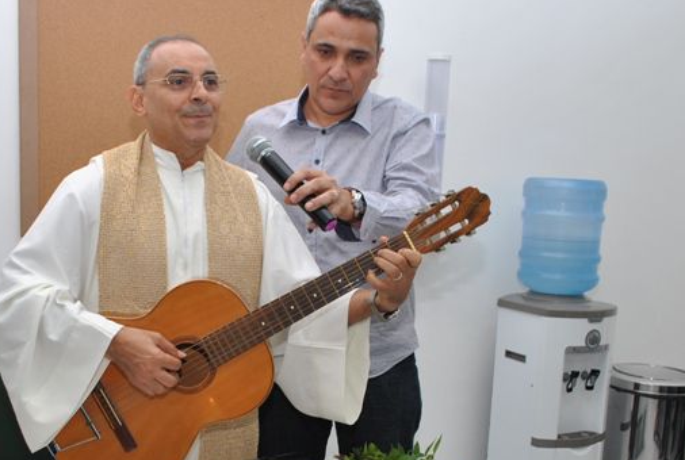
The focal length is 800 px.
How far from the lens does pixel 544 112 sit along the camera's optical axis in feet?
11.5

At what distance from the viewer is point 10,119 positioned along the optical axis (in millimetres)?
2444

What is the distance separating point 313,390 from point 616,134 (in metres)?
2.38

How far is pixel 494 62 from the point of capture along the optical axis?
3.35 metres

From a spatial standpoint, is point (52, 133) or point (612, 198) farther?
point (612, 198)

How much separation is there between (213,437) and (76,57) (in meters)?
1.33

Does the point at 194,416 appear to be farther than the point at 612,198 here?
No

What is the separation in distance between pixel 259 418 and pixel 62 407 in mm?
585

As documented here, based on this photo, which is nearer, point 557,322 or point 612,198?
point 557,322

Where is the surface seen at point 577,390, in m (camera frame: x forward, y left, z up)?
(3.30, -0.94, -0.65)

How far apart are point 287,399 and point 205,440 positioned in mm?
296

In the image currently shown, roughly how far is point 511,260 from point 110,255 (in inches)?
85.2

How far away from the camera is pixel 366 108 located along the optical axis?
2.21 metres

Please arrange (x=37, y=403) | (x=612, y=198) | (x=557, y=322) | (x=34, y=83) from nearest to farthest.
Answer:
(x=37, y=403) < (x=34, y=83) < (x=557, y=322) < (x=612, y=198)

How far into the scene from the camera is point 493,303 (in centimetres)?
349

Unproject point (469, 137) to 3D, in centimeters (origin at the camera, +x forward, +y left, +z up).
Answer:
(333, -51, 37)

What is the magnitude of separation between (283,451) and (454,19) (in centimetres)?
191

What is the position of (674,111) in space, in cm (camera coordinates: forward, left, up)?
(392, -153, 54)

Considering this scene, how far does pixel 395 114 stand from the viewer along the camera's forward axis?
2.25 meters

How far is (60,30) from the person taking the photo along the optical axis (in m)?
2.46

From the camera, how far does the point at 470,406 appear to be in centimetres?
344

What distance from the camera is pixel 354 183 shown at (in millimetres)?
2186

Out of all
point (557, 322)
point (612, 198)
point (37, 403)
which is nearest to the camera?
point (37, 403)
